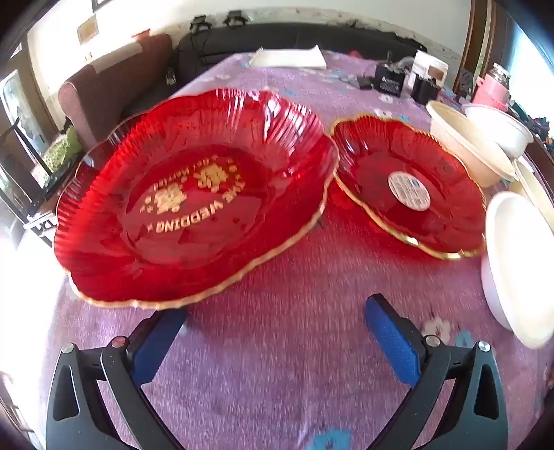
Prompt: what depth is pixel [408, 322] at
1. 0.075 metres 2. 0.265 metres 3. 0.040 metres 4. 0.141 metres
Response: 1. 0.075 metres

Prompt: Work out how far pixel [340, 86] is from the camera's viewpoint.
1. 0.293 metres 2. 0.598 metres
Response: 1. 0.293 metres

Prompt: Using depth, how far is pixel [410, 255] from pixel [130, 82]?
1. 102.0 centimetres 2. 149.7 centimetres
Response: 2. 149.7 centimetres

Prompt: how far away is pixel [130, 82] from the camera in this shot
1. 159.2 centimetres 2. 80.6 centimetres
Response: 2. 80.6 centimetres

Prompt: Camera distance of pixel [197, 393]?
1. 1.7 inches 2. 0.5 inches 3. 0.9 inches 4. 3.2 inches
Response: 4. 3.2 inches

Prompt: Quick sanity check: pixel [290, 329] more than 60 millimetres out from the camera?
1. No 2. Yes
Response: 2. Yes

